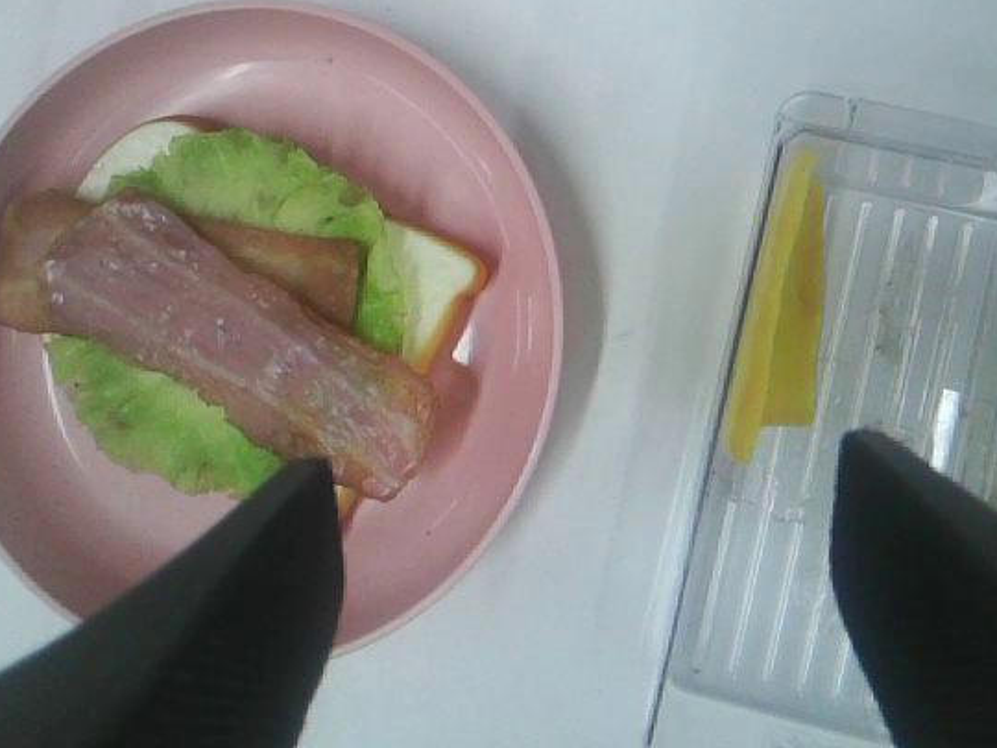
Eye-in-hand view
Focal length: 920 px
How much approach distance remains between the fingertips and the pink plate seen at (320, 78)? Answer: Approximately 21.1 cm.
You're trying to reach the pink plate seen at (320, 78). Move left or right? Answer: The pink plate seen at (320, 78)? left.
